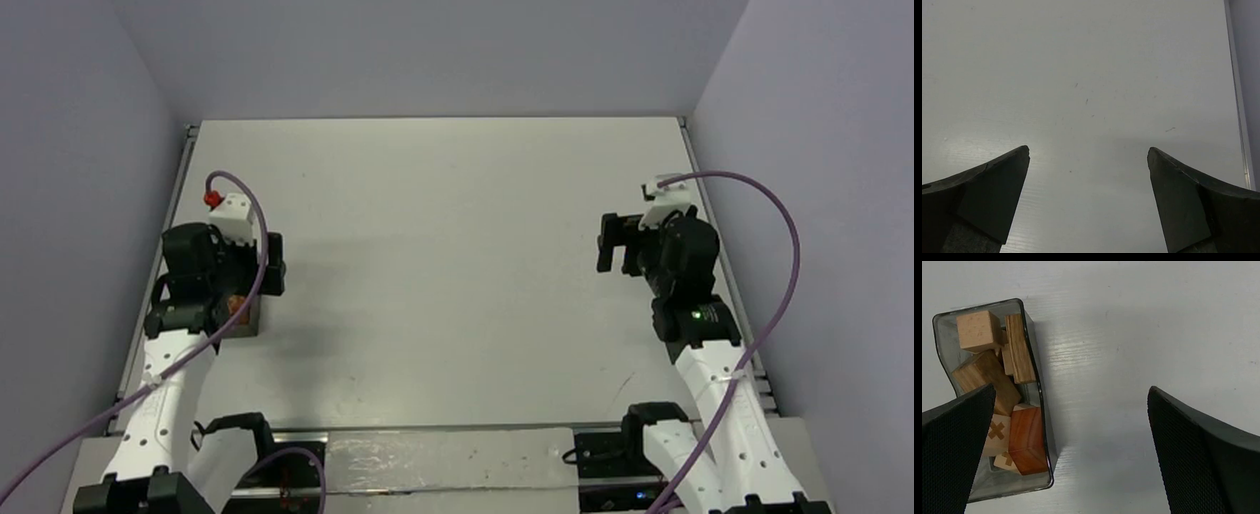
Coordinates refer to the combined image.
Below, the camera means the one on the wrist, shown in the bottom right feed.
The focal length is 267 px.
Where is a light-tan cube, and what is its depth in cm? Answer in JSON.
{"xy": [977, 329], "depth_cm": 22.8}
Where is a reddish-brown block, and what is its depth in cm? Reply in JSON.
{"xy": [1028, 440], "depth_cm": 22.7}
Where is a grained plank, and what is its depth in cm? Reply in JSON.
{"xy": [1020, 348], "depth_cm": 22.6}
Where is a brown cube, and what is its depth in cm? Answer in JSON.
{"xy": [986, 376], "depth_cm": 23.5}
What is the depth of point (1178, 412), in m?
0.102
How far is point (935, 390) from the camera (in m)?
0.287
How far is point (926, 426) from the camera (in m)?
0.086
